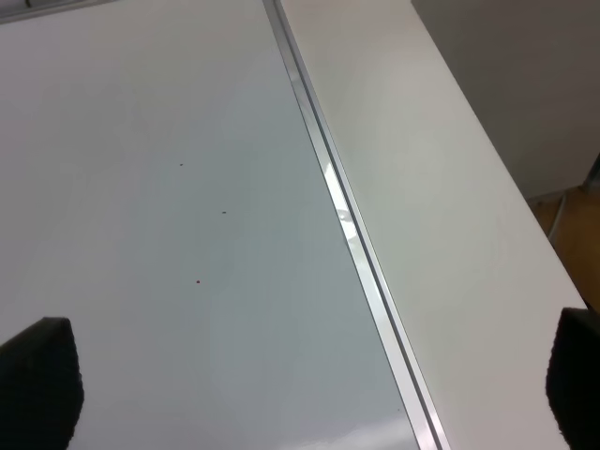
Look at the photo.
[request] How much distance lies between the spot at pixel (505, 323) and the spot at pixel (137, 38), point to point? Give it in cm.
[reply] 45.1 cm or so.
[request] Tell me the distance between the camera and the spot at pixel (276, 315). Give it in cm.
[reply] I'd estimate 39.5 cm.
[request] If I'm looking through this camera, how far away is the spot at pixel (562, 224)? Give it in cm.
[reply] Maybe 140.5 cm.
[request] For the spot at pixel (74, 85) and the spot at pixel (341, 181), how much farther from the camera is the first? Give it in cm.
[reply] Approximately 8.1 cm.
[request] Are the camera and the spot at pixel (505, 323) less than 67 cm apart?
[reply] Yes.
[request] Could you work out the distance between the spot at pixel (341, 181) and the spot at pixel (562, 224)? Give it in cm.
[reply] Around 111.4 cm, point to point.
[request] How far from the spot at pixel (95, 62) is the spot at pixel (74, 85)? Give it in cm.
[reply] ~3.7 cm
